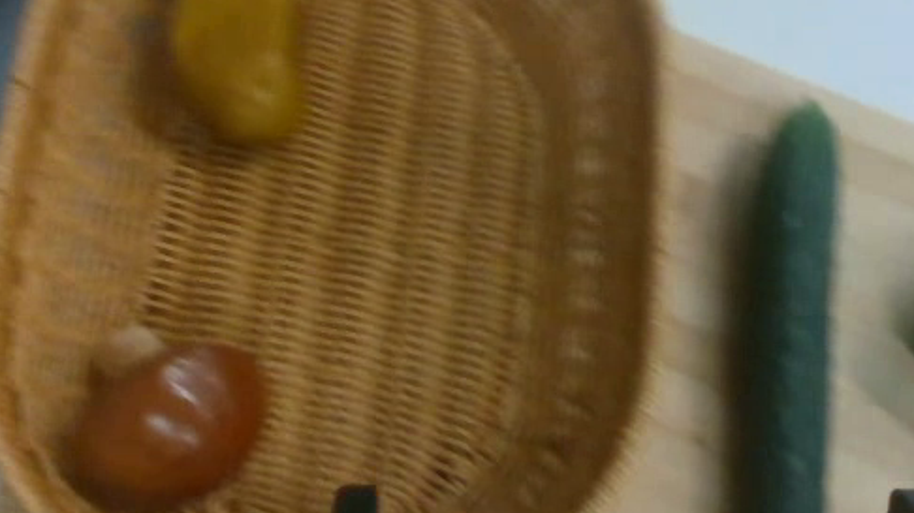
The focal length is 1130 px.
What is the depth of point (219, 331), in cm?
49.4
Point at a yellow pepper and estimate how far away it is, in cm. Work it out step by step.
Pixel: (234, 32)
Opposite edges: (172, 45), (298, 41)
Size in pixels = √((298 − 172)² + (45 − 41)²) = 126 px
Physical size ≈ 5.3 cm
Distance from the camera = focal length × physical size ÷ size in pixels = 1130 × 5.3 ÷ 126 = 47.5 cm
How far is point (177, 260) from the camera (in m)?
0.50
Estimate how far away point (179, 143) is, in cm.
52.2
